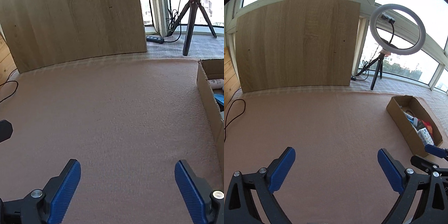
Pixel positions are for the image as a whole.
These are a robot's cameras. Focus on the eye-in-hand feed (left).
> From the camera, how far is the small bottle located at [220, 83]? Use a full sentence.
From the lens, the small bottle located at [220, 83] is about 27.2 cm away.
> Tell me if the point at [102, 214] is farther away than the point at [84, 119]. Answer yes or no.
No
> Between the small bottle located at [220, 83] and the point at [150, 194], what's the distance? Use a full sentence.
The direct distance between the small bottle located at [220, 83] and the point at [150, 194] works out to 25.4 cm.
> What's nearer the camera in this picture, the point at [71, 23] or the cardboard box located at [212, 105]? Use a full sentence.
Comparing the point at [71, 23] with the cardboard box located at [212, 105], the nearer to the camera is the cardboard box located at [212, 105].
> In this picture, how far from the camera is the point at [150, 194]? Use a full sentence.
The range from the camera to the point at [150, 194] is 20.8 cm.
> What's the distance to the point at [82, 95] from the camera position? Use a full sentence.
In this image, the depth of the point at [82, 95] is roughly 39.3 cm.
